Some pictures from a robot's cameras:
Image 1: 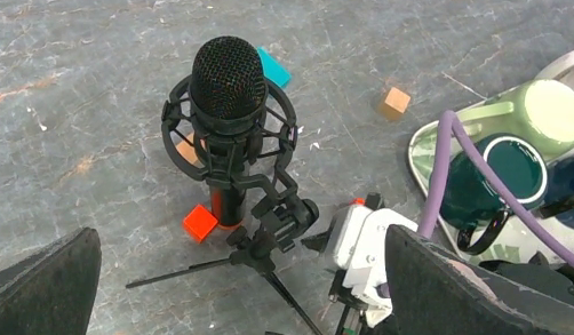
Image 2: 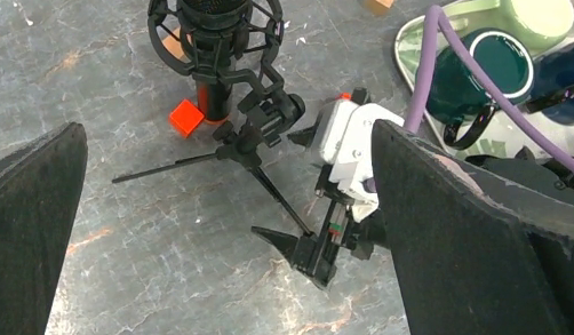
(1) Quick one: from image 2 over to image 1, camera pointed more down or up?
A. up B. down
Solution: A
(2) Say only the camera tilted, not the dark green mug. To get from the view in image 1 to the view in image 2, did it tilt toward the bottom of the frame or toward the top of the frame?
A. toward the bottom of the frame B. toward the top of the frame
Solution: A
